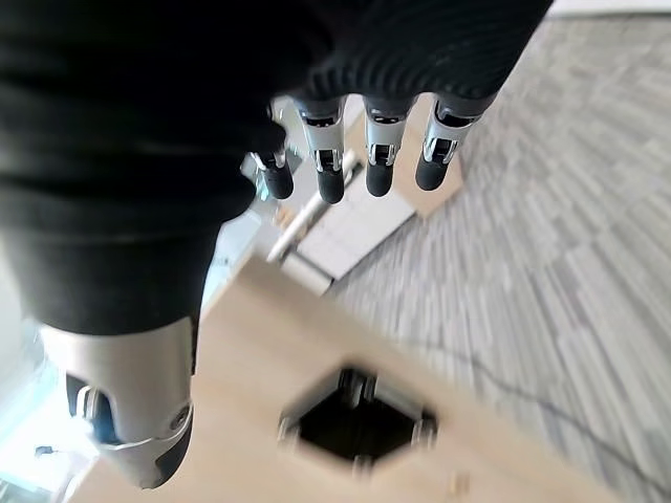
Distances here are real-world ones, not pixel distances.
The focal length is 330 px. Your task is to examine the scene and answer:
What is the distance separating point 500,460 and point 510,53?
0.306 m

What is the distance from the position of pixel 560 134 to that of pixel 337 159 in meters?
1.848

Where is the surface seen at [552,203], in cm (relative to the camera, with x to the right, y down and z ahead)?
(91.1, -24.2, 129.2)

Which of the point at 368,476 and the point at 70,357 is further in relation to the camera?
the point at 368,476

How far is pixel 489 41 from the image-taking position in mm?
66

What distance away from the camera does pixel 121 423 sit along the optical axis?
8.1 centimetres

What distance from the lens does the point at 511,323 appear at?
1098 millimetres

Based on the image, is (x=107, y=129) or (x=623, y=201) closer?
(x=107, y=129)

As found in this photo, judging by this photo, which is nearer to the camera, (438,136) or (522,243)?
(438,136)

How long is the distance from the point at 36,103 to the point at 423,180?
174 millimetres

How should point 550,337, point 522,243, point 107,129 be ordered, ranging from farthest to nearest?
1. point 522,243
2. point 550,337
3. point 107,129

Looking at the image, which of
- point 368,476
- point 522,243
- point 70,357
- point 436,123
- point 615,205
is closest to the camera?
point 70,357

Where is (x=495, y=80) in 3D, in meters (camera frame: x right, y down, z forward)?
(0.045, -0.047, 0.083)

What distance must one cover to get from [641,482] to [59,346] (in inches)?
37.41

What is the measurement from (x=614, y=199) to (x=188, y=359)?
1.413m

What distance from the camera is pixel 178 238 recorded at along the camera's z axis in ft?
0.185

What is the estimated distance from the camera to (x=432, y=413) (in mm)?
256

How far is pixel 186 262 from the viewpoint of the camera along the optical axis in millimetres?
60

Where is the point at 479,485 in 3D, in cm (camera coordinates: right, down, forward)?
(14.2, 19.4, 29.1)

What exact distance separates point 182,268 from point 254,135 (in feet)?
0.093

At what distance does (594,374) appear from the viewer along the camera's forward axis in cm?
79.9

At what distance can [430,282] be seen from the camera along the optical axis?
1669 mm

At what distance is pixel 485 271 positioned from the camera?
4.495 ft
